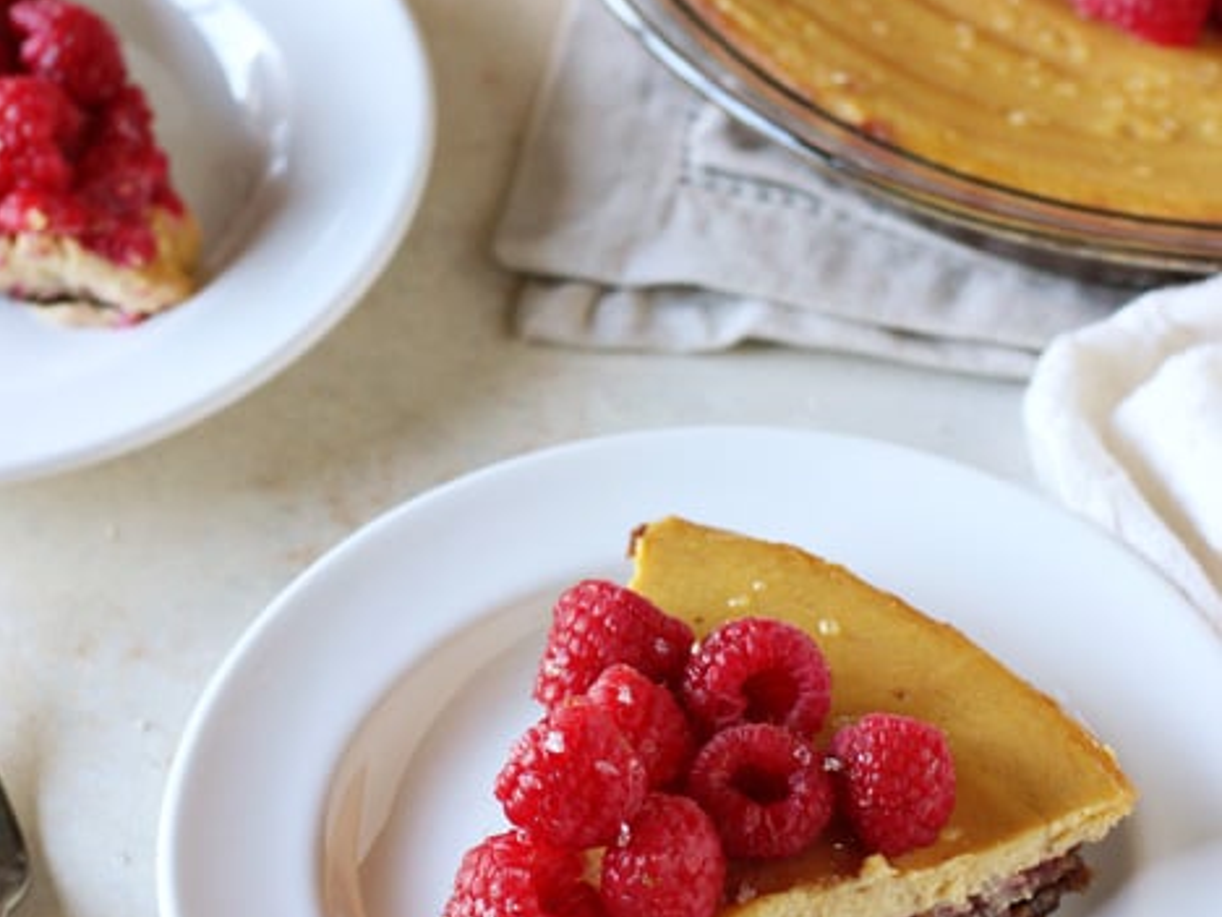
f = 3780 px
The pie slice at (834, 873) lies at roughly 56.0 centimeters from the camera.
From where the picture was taken, the pile of raspberries at (672, 787) is about 55.7 centimeters away.
As the crow flies, the pile of raspberries at (672, 787) to the fresh raspberry at (520, 913) is 3.2 centimeters.
In terms of distance to the camera, between the fresh raspberry at (520, 913) and the folded napkin at (740, 236) the larger belongs to the folded napkin.
The camera is separated from the surface at (1040, 772) by 57.0 centimeters.
The range from the camera to the surface at (541, 406) is 66.9 centimeters.
From where the picture was taken, the surface at (1168, 761) is about 58.1 centimeters away.
